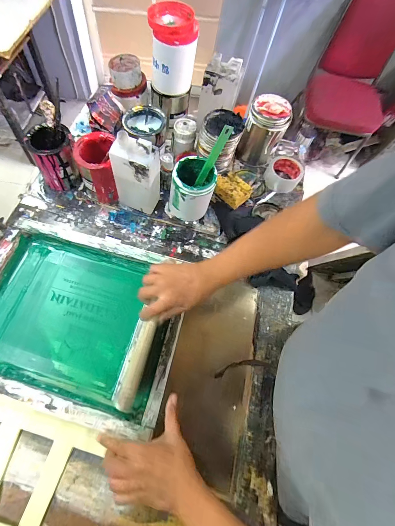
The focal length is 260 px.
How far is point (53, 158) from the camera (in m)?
0.65
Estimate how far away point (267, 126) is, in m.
0.71
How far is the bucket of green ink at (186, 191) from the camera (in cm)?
65.1
